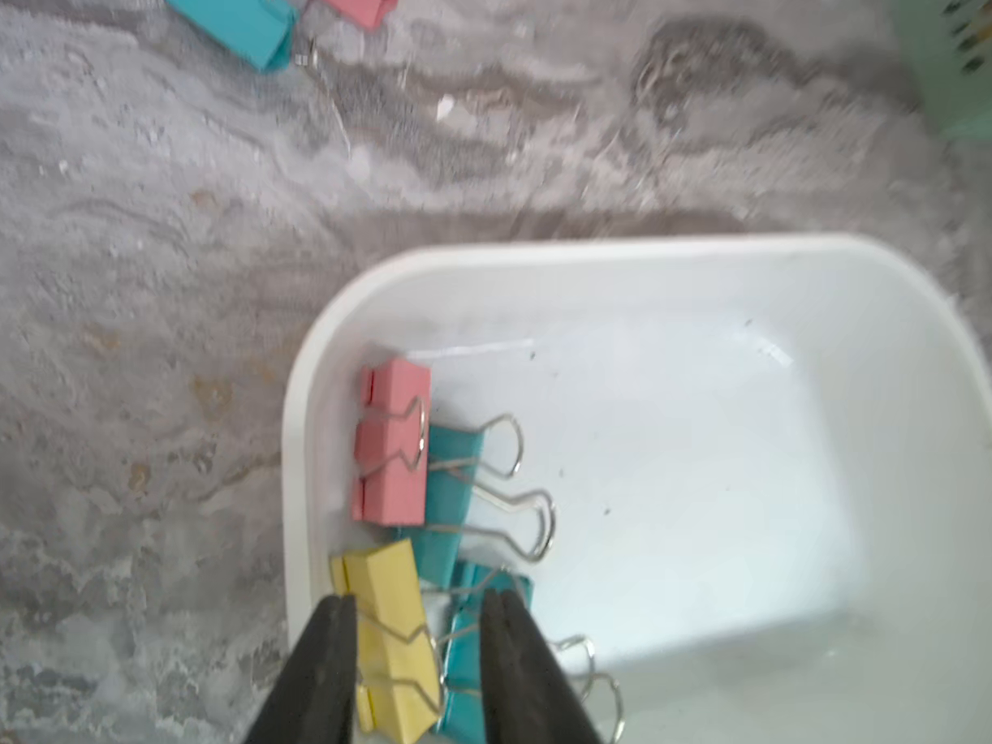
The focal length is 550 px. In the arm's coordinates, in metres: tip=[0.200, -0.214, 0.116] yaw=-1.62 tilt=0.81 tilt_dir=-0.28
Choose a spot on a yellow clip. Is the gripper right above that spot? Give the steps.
Yellow clip: pixel (390, 645)
Spot straight below the gripper: (363, 560)
Error right in the picture: about 0.008 m
Error up in the picture: about -0.022 m
Picture right, in the arm's axes = (cos(yaw), sin(yaw)) = (cos(-1.62), sin(-1.62)) = (-0.049, -0.999)
Picture up, in the arm's axes = (-sin(yaw), cos(yaw)) = (0.999, -0.049)
Move = error right * picture right + error up * picture up = 0.008 * (-0.049, -0.999) + (-0.022) * (0.999, -0.049) = (-0.022, -0.007) m
New position = tip + move = (0.200, -0.214) + (-0.022, -0.007) = (0.178, -0.221) m
Distance to move = sqrt((-0.022)^2 + (-0.007)^2) = 0.023 m
Lined up (within 0.02 m)? 0.023 >= 0.02, so no
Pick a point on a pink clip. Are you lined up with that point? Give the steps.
Pink clip: pixel (394, 445)
Spot straight below the gripper: (363, 560)
Error right in the picture: about 0.008 m
Error up in the picture: about 0.031 m
Picture right, in the arm's axes = (cos(yaw), sin(yaw)) = (cos(-1.62), sin(-1.62)) = (-0.049, -0.999)
Picture up, in the arm's axes = (-sin(yaw), cos(yaw)) = (0.999, -0.049)
Move = error right * picture right + error up * picture up = 0.008 * (-0.049, -0.999) + 0.031 * (0.999, -0.049) = (0.031, -0.010) m
New position = tip + move = (0.200, -0.214) + (0.031, -0.010) = (0.231, -0.224) m
Distance to move = sqrt(0.031^2 + (-0.010)^2) = 0.033 m
Lined up (within 0.02 m)? 0.033 >= 0.02, so no
